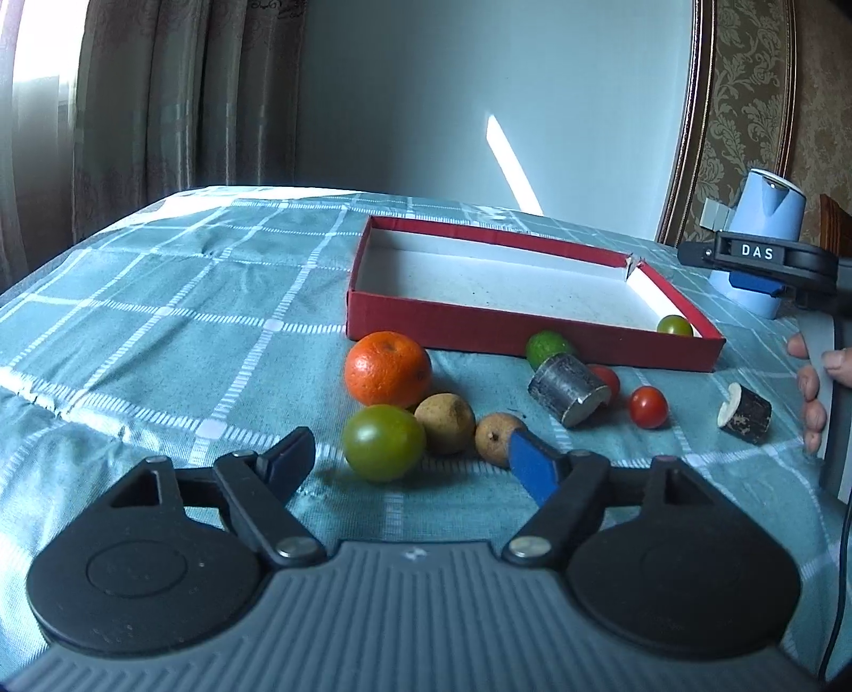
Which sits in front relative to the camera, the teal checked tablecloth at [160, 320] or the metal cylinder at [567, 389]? the metal cylinder
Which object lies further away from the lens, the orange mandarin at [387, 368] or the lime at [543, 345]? the lime
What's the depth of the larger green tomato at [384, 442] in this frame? about 15.2 cm
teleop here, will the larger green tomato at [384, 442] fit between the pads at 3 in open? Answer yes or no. yes
